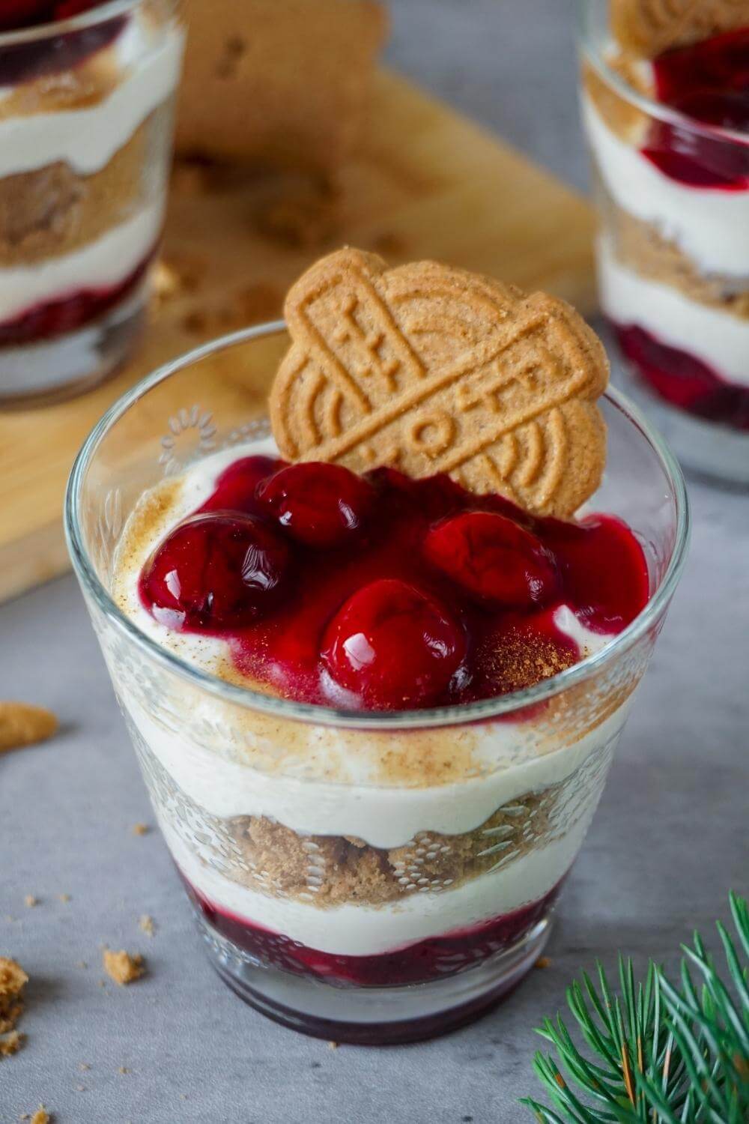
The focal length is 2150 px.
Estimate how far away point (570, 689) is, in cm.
27.8
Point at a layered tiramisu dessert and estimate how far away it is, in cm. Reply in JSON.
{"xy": [391, 638], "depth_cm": 28.1}
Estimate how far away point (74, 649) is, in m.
0.39
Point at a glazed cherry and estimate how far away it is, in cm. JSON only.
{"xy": [215, 572], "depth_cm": 29.3}
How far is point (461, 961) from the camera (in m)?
0.31
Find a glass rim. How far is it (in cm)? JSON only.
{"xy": [334, 712], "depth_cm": 26.7}
